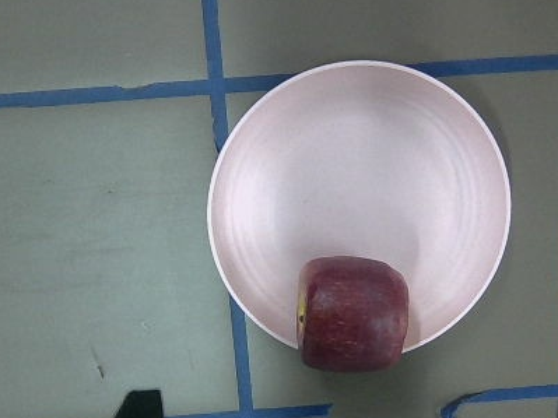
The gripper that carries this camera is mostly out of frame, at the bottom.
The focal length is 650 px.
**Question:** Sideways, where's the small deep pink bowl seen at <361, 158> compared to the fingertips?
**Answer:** right: 15 mm

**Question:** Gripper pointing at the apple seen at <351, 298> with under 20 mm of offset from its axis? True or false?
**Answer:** false

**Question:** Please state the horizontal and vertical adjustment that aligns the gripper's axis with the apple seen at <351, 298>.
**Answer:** right: 7 mm, then down: 39 mm

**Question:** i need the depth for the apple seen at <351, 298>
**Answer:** approximately 386 mm

